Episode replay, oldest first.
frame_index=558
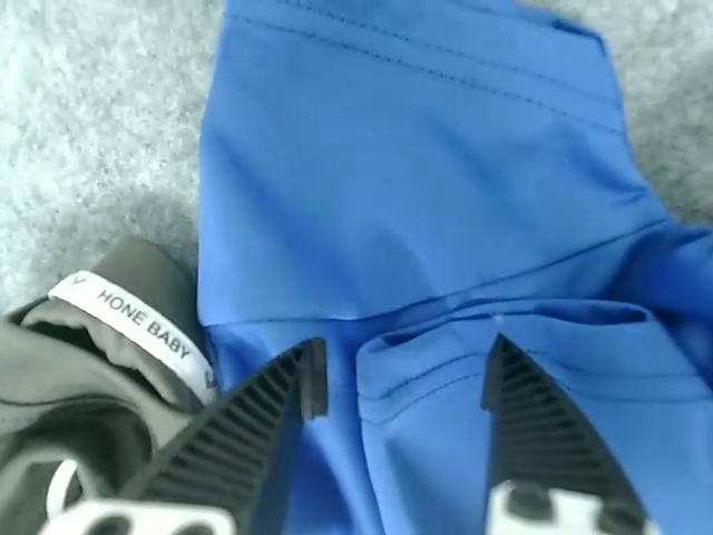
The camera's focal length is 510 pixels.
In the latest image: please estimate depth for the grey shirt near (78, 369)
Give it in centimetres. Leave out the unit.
13.4
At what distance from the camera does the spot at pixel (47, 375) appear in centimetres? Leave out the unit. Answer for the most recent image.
13.6
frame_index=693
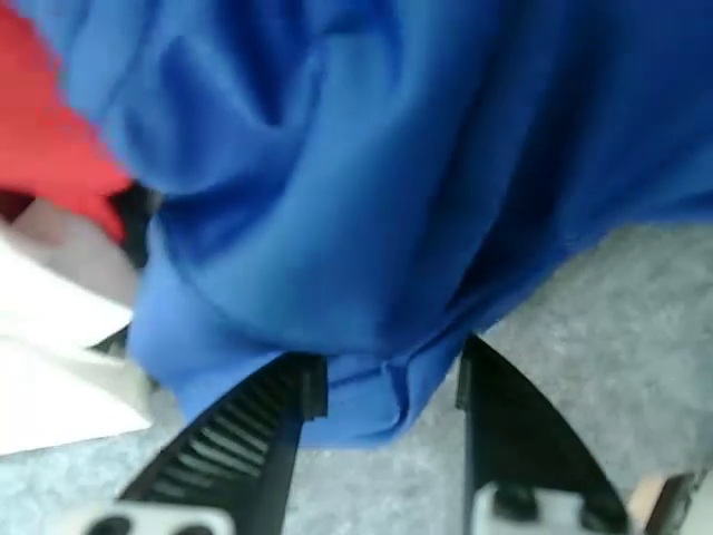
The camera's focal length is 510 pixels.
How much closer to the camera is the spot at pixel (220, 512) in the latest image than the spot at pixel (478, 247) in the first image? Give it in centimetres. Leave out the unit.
7.2
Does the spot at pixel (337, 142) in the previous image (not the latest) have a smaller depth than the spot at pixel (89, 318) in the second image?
Nope
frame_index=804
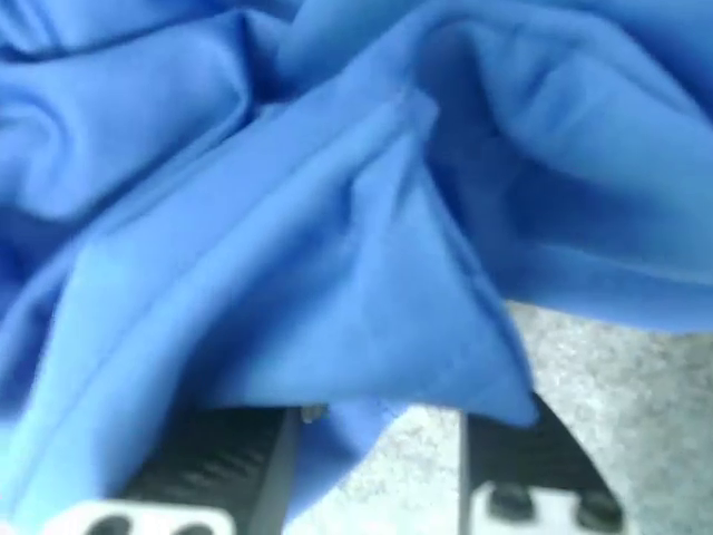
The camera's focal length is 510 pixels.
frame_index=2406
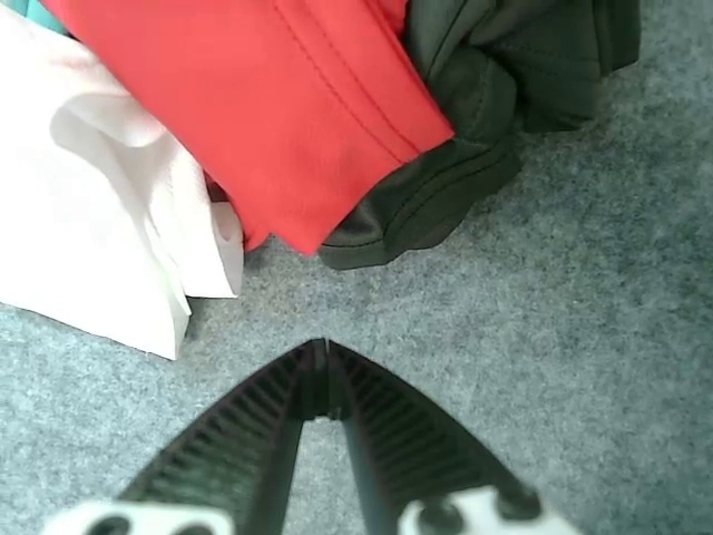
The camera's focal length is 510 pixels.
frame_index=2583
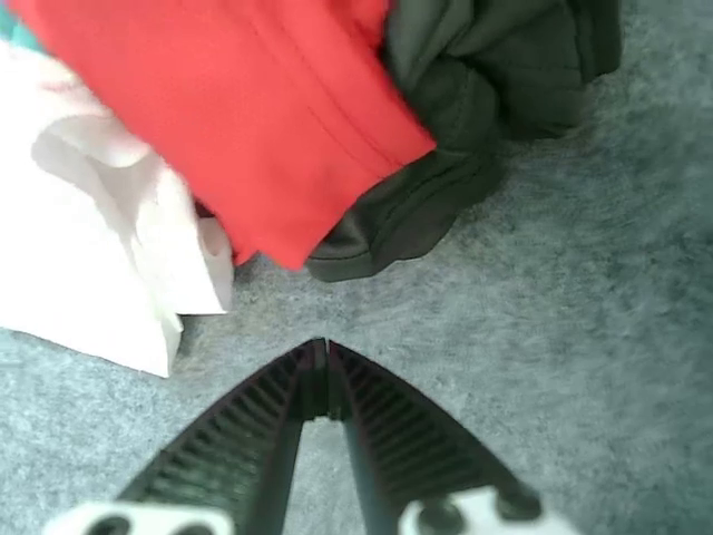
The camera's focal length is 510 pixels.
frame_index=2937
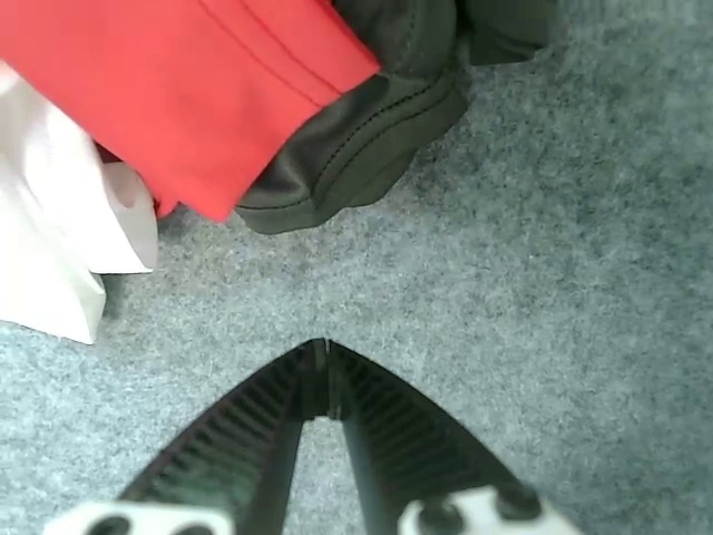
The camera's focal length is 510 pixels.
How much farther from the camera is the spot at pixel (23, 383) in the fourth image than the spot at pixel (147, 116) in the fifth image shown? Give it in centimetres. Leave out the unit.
7.6
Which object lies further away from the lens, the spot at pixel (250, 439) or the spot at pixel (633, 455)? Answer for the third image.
spot at pixel (633, 455)
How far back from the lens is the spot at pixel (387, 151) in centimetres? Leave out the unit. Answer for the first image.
14.8
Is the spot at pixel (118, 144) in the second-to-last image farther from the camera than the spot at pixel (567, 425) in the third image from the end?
Nope
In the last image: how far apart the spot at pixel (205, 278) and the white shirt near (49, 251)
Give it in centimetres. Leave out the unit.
4.4
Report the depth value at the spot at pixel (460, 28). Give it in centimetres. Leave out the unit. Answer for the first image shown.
13.9
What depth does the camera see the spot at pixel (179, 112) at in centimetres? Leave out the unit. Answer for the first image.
15.0
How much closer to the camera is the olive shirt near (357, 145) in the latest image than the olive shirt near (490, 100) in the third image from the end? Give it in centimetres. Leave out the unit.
2.4
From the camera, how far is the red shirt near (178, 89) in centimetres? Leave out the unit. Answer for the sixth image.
9.8
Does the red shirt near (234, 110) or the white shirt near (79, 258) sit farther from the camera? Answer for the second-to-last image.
white shirt
